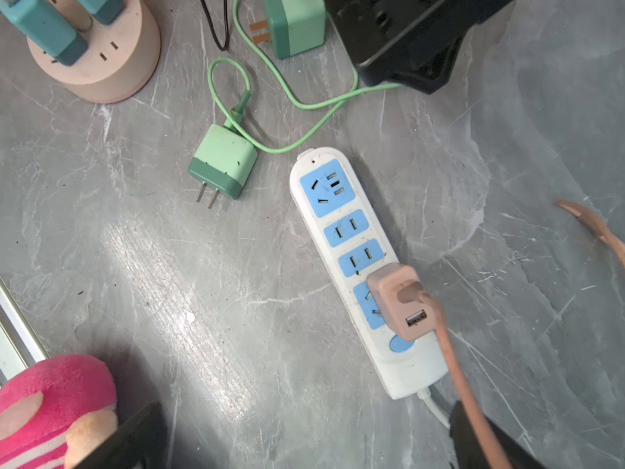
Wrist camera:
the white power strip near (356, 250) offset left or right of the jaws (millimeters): 35 right
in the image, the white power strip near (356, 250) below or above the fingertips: above
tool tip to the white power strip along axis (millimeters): 139
